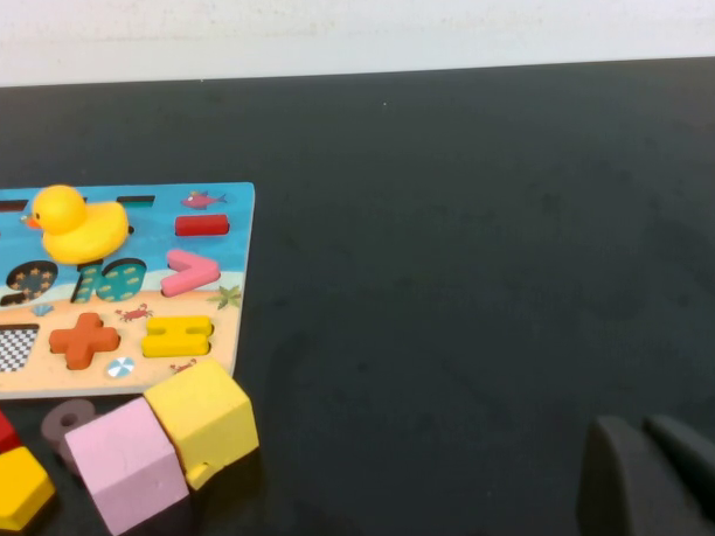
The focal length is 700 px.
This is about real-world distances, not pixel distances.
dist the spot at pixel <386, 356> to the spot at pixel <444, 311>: 4 cm
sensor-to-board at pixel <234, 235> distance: 40 cm
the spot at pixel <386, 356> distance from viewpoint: 33 cm
